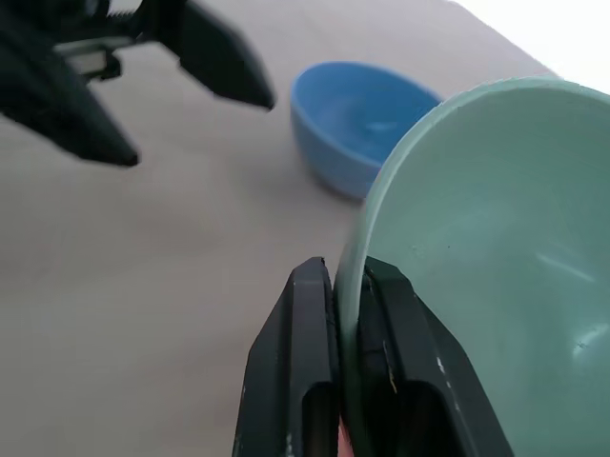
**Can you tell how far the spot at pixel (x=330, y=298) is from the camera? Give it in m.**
0.07

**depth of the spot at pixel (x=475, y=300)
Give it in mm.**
122

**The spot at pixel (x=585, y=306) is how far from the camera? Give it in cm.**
13

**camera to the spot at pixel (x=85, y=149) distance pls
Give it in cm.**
12

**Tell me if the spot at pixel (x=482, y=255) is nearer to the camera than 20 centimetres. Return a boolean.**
True

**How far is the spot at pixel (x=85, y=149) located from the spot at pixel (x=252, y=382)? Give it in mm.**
96

